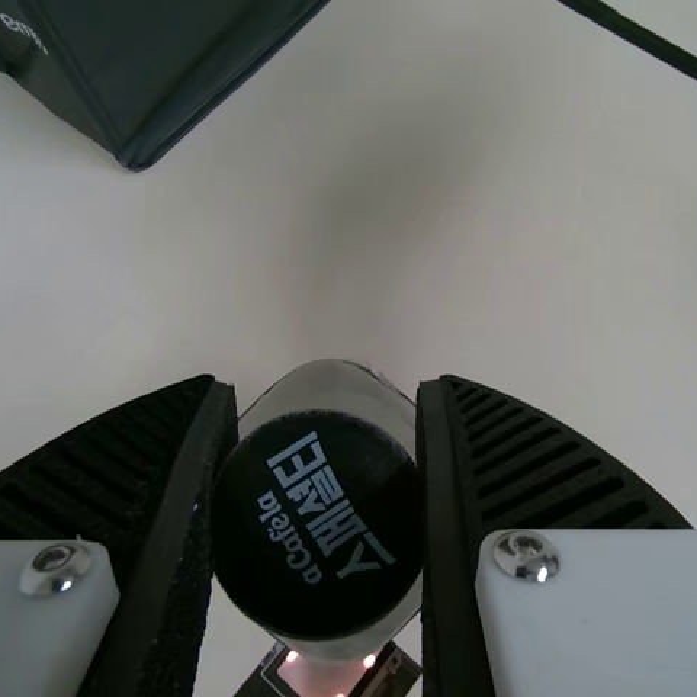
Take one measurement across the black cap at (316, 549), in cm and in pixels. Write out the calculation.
True size ≈ 4.0 cm
Opposite edges: (313, 411), (318, 639)
Apparent size = √((318 - 313)² + (639 - 411)²) = 228 px
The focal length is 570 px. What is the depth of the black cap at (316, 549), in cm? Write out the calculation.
Depth = focal length · true size / apparent size = 570 · 4.0 / 228 = 10.0 cm
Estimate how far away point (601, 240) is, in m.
0.328
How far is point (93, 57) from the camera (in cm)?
28.3
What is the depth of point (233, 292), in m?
0.319
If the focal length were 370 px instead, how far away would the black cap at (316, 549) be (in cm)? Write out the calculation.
Depth = focal length · true size / apparent size = 370 · 4.0 / 228 = 6.5 cm
